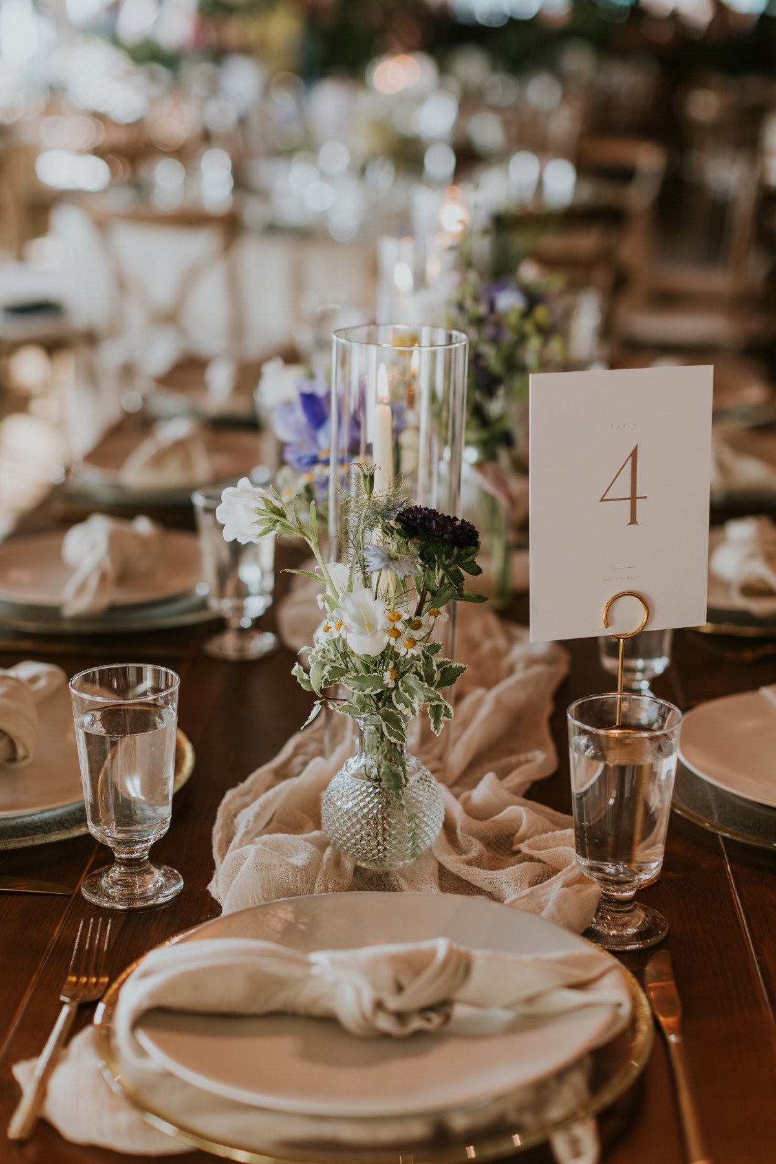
**Question:** How far are the knotted linen napkin at (363,983) and the wildflower bouquet at (382,611) from each other, in inches? Number only.
**Answer:** 9

**Question:** Tell me the width of the glass vase in background at (398,421) in the real world. Answer in inches. Number only.
**Answer:** 4

**Question:** Can I get the width of the table number card, in inches? Number only.
**Answer:** 4

**Question:** Regardless of distance from the camera, is the white dinner plate at (372,1064) or the table number card bigger?
**Answer:** white dinner plate

**Question:** What would a ruler say the knotted linen napkin at (363,983) is, lengthwise, in inches? Number only.
**Answer:** 11

